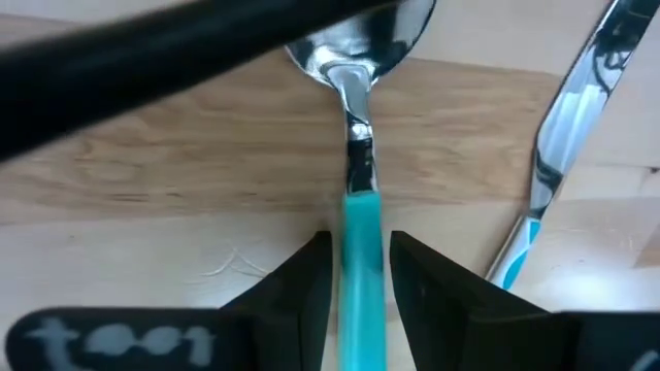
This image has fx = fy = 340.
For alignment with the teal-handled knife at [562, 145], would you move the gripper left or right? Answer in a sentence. With respect to the fingers, the teal-handled knife at [562, 145] is located on the right.
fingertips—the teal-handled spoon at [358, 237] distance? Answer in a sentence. The teal-handled spoon at [358, 237] is located 0.8 centimeters from the end effector's fingertips.
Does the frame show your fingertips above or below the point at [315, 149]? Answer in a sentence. In the frame, the fingertips are below the point at [315, 149].
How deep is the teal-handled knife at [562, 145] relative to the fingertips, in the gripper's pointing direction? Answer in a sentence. Along where the gripper points, the separation between its tips and the teal-handled knife at [562, 145] is 2.0 centimeters.
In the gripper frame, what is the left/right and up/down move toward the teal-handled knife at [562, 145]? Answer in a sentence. To line the gripper up with the teal-handled knife at [562, 145] in its own frame, it should move 7.2 centimeters right and 3.0 centimeters up.
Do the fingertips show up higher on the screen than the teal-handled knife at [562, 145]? No.
